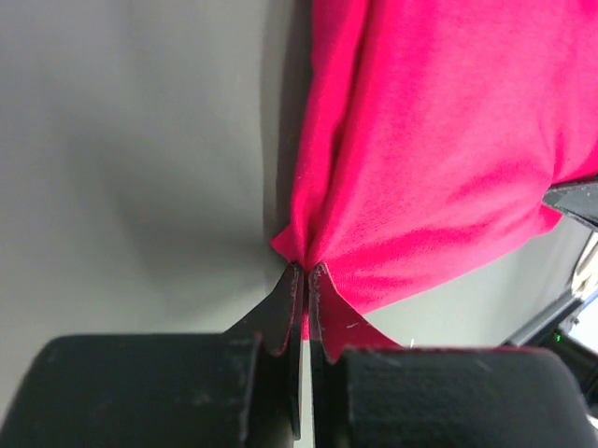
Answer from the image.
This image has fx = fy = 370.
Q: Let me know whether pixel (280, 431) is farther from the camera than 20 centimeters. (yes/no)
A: no
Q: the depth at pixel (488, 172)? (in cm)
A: 18.8 centimeters
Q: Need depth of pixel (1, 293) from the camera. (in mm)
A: 97 millimeters
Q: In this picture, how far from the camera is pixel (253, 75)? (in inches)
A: 4.3 inches
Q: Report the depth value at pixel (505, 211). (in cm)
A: 21.8 centimeters
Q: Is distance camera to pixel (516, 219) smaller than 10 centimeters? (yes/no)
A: no
